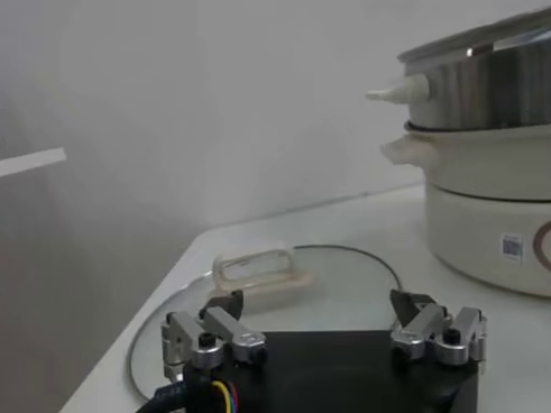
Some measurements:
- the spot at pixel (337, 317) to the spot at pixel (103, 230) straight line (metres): 0.573
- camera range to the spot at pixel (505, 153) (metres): 0.263
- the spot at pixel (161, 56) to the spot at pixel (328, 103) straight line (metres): 0.298
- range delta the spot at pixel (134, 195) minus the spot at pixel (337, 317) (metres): 0.383
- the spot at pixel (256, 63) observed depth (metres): 0.640
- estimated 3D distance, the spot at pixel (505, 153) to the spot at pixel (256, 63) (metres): 0.474
